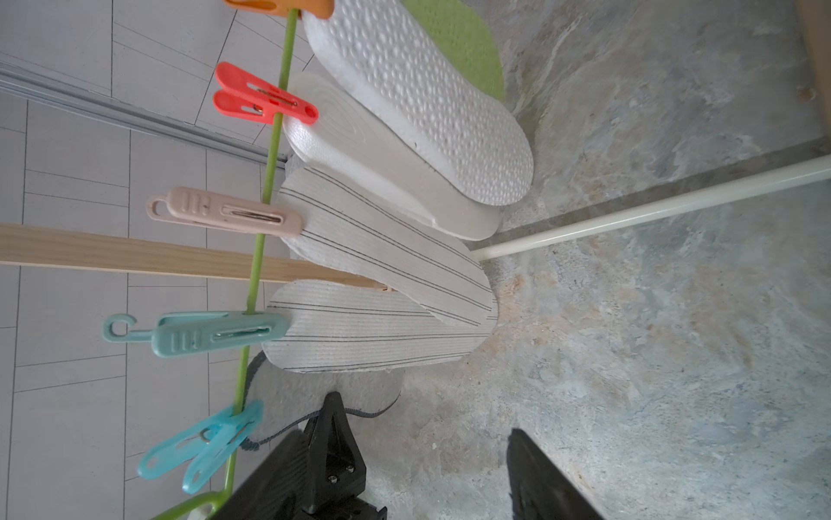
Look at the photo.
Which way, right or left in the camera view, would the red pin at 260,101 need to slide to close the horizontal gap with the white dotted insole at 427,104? right
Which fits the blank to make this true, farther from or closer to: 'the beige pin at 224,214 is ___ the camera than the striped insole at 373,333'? closer to
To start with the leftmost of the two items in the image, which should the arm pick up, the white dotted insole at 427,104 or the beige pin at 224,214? the beige pin
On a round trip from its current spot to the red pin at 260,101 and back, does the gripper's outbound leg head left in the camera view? yes
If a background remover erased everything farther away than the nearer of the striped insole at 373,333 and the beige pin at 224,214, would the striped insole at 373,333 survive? no
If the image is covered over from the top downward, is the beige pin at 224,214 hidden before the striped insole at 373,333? yes
